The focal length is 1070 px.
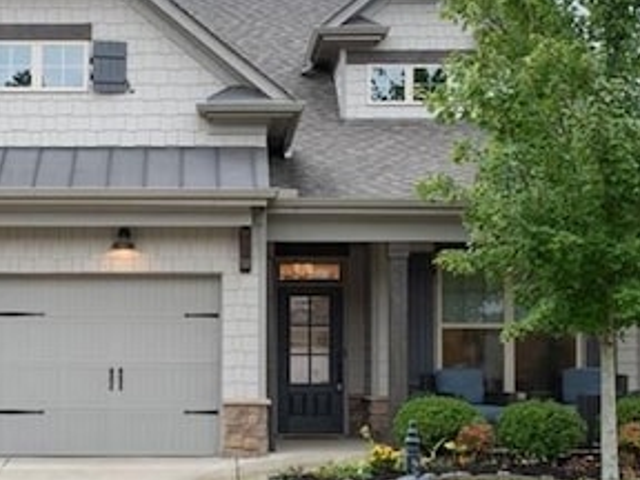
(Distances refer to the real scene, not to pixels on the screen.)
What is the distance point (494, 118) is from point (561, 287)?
1710 mm

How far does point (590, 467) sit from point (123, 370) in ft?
18.8

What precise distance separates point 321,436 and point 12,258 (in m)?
5.51

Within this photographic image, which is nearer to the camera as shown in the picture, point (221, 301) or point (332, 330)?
point (221, 301)

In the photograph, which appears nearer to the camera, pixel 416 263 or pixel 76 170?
pixel 76 170

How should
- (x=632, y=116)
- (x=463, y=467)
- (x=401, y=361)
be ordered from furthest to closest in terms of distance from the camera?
(x=401, y=361) > (x=463, y=467) > (x=632, y=116)

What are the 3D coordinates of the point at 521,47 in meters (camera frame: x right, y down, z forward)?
(1.87, -1.80, 10.61)

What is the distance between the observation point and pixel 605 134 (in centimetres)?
977

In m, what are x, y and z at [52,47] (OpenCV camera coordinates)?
(-3.51, -2.53, 14.01)

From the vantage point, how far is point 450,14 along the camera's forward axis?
11.3 metres

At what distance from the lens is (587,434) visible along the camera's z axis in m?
14.0

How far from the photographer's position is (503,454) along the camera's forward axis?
12912 millimetres

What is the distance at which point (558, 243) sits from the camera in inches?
389

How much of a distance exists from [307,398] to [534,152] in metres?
7.19

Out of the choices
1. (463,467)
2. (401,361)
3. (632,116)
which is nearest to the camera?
(632,116)

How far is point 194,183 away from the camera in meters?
13.2

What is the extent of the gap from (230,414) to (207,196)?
2744 mm

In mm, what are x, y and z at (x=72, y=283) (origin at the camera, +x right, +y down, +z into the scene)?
(-3182, 549, 13579)

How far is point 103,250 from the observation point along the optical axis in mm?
13487

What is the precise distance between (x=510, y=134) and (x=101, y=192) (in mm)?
5002

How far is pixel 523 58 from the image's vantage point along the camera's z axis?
33.7 feet

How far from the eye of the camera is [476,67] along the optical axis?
10.6 m

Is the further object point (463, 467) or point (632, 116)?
point (463, 467)
